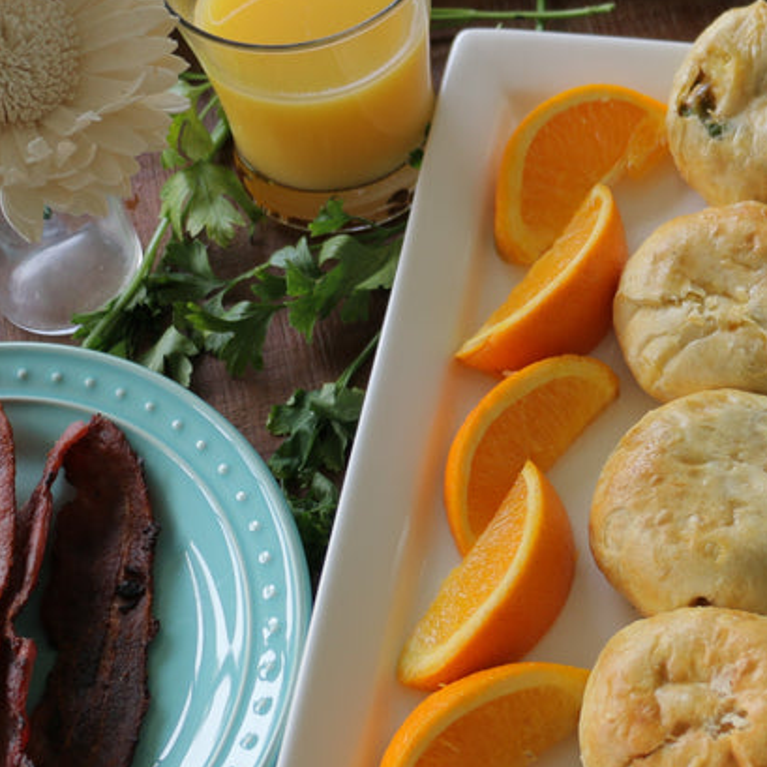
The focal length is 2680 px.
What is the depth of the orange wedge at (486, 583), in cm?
77.9
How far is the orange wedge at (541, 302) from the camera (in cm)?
83.5
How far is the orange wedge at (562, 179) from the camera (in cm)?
87.1
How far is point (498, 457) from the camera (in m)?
0.815
